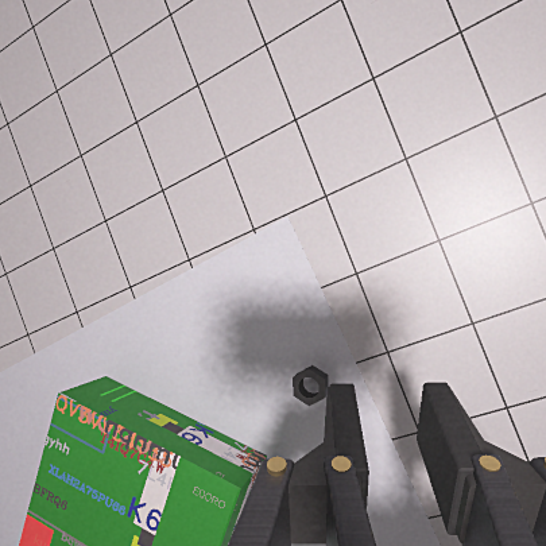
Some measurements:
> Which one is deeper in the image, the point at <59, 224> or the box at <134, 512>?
point at <59, 224>
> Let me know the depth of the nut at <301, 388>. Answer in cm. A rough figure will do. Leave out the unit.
21
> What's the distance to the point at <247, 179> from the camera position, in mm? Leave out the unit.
223
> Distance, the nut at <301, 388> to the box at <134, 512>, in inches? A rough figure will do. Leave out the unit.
4
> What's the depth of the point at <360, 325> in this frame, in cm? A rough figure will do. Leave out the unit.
21
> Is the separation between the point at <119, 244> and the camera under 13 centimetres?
no
